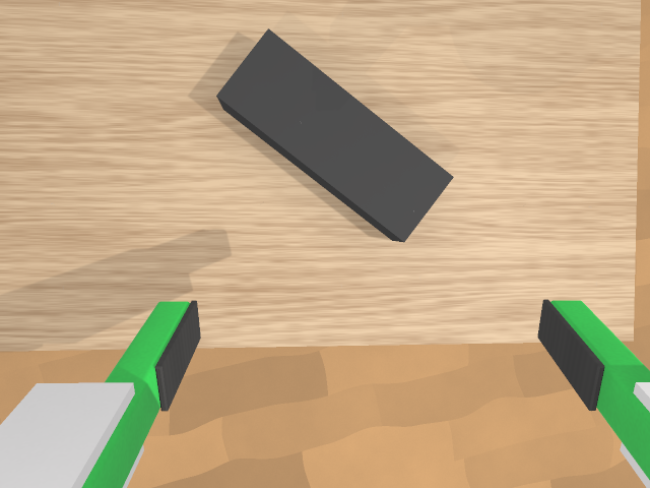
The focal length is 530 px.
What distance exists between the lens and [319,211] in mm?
342

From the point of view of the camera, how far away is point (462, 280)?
35.1 cm

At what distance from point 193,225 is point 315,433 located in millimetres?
157

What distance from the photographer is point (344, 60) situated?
340 mm

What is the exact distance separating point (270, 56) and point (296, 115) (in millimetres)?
36

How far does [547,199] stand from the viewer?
353 millimetres

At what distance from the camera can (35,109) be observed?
326mm

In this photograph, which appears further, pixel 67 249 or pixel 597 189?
pixel 597 189

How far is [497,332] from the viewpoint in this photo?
13.92 inches

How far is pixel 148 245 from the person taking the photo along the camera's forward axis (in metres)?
0.334

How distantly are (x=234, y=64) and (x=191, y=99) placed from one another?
0.035 metres

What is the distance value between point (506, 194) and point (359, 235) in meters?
0.102

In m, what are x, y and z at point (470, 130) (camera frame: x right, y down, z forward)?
(0.096, -0.075, 0.348)

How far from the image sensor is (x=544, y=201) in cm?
35.3

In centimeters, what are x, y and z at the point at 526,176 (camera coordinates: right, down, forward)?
(13.5, -4.5, 35.2)
